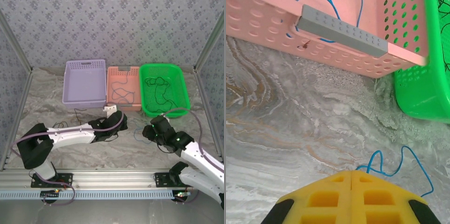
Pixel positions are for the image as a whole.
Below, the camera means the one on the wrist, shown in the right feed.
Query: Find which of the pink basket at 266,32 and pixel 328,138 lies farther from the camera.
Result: Pixel 328,138
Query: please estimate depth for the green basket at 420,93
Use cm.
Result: About 21.2 centimetres
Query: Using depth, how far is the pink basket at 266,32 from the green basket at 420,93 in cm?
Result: About 17.4 centimetres
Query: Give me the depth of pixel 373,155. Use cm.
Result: About 23.3 centimetres
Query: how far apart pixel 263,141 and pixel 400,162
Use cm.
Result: About 18.0 centimetres
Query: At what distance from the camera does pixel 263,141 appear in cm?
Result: About 17.6 centimetres
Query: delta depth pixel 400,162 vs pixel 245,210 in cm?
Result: About 9.4 centimetres
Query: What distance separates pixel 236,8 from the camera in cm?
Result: About 13.5 centimetres
